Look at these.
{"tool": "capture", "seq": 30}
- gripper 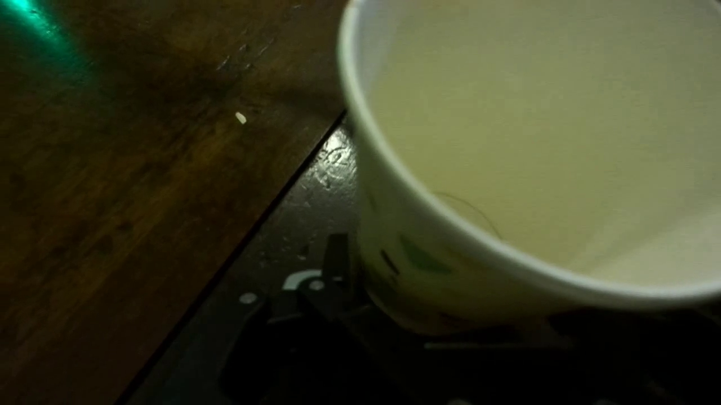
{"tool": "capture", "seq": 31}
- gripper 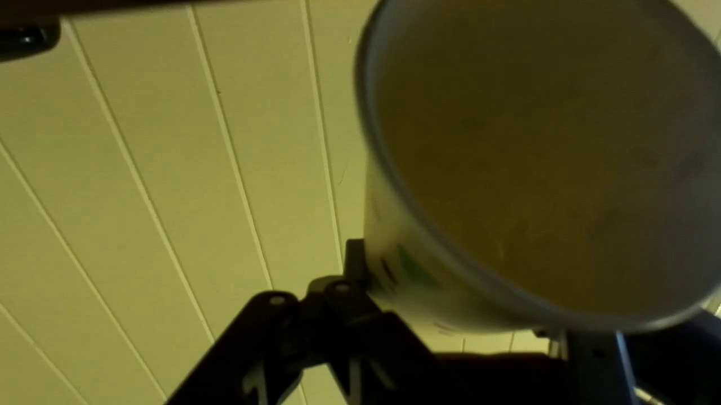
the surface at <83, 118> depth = 0.325 m
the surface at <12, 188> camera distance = 0.344 m
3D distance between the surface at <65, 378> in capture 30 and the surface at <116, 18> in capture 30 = 0.212 m
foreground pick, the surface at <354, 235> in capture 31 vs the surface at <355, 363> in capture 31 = the surface at <355, 363> in capture 31
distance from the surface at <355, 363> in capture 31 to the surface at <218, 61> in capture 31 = 0.290 m
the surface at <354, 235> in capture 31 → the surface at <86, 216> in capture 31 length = 0.248 m
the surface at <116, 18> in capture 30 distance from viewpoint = 0.254 m
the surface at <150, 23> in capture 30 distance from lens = 0.251 m
